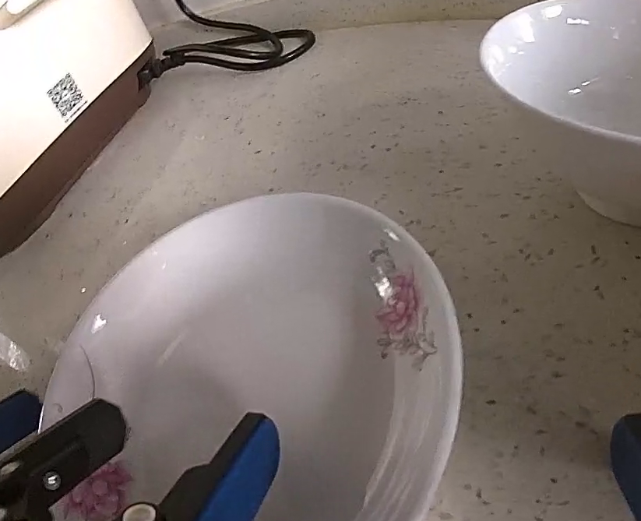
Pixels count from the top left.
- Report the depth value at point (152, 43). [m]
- About 0.379 meters.
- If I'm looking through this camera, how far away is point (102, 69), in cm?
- About 32.0 centimeters.
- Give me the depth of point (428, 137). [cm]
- About 21.3 centimeters.
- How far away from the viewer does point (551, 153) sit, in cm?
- About 12.2 centimeters.
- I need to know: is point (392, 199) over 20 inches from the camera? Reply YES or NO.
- NO.
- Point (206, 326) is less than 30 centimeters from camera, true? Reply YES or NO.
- YES.
